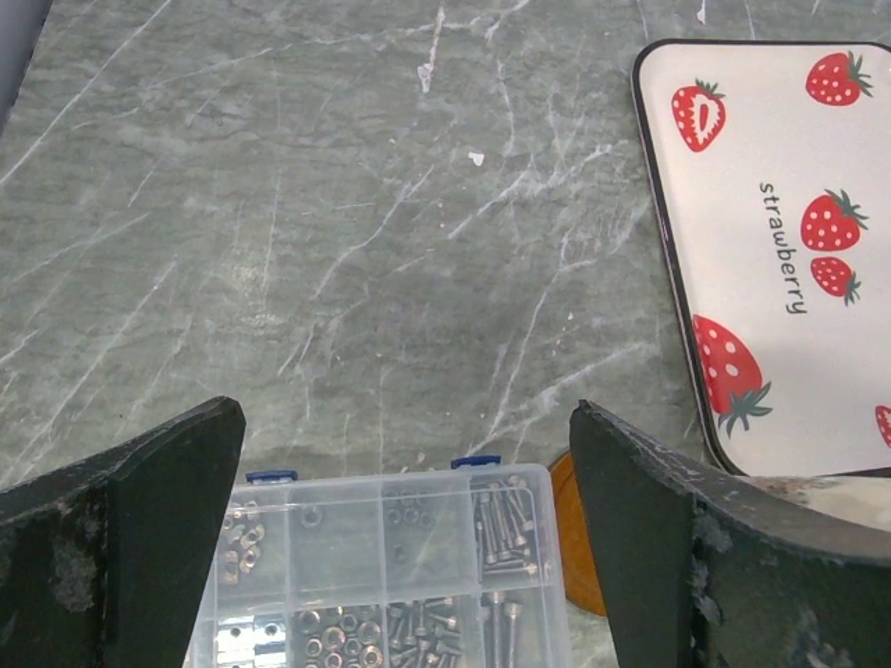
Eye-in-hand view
the strawberry tray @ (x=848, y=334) lateral offset from jaws: Right by 32 cm
viewer distance to the strawberry tray: 45 cm
